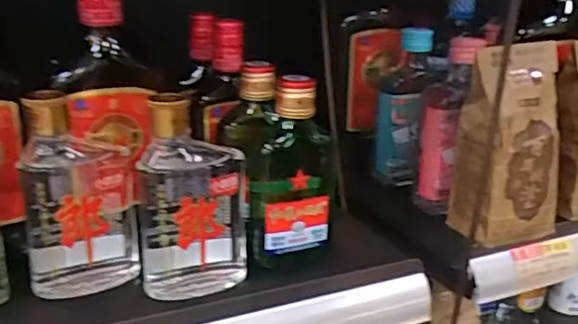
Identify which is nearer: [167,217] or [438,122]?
[167,217]

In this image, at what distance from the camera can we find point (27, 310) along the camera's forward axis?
1.202 feet

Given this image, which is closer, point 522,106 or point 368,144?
point 522,106

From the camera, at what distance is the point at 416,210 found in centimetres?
52.0

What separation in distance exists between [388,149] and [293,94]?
20.6 cm

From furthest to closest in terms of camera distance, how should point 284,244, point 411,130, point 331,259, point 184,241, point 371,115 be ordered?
1. point 371,115
2. point 411,130
3. point 331,259
4. point 284,244
5. point 184,241

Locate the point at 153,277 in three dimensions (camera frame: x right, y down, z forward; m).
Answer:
(-0.089, 0.076, 0.380)

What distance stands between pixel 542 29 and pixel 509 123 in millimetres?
147

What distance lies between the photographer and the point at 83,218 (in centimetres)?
36.4

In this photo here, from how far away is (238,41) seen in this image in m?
0.472

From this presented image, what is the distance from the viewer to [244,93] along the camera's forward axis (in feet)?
1.413

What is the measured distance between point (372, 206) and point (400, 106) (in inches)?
3.86

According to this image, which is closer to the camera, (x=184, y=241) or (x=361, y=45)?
(x=184, y=241)

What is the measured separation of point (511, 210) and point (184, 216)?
10.16 inches

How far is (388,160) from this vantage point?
1.862 ft

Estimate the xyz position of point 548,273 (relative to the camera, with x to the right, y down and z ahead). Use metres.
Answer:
(0.201, 0.087, 0.457)

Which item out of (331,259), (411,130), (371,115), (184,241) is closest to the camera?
(184,241)

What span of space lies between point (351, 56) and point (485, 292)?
27.7cm

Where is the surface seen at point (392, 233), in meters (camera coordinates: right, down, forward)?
(0.086, 0.059, 0.486)

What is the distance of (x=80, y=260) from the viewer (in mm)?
390

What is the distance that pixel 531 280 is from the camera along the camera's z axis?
45.1 centimetres

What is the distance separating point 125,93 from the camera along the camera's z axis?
1.313 feet

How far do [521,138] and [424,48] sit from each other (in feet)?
0.477
